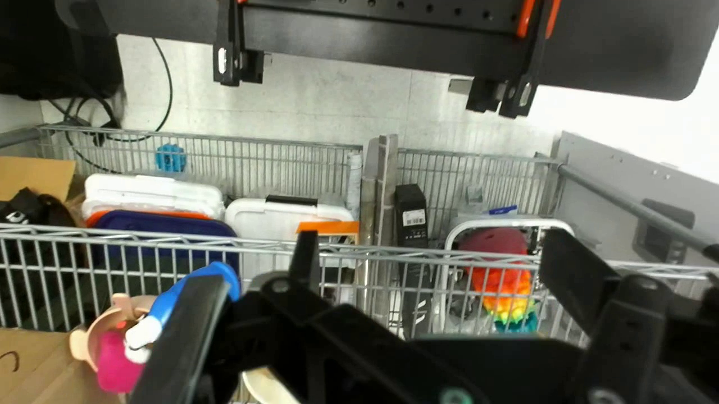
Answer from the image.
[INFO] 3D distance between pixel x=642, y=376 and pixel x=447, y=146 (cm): 115.2
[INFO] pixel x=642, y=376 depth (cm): 7.4
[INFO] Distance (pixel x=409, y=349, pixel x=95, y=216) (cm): 98.1
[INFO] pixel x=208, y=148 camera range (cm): 110.9
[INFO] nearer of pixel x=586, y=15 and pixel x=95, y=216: pixel x=586, y=15
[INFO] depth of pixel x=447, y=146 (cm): 119.1
